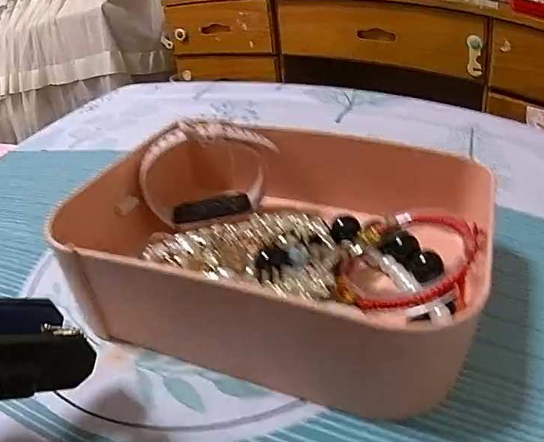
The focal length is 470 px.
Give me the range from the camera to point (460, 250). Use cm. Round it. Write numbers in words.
twenty-two centimetres
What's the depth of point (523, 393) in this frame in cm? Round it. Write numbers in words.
fifteen centimetres
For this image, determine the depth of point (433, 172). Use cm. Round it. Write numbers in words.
twenty-two centimetres
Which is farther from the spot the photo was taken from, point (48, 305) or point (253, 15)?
point (253, 15)
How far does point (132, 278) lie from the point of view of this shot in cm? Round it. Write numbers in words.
sixteen centimetres
